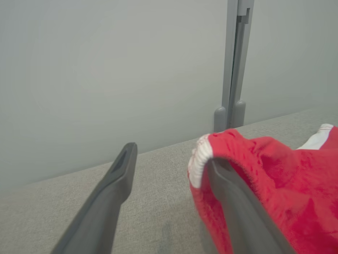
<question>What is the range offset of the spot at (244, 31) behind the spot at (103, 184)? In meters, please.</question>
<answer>0.396</answer>
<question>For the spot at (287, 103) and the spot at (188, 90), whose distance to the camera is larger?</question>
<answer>spot at (287, 103)</answer>
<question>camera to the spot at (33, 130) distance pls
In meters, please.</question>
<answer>0.440</answer>
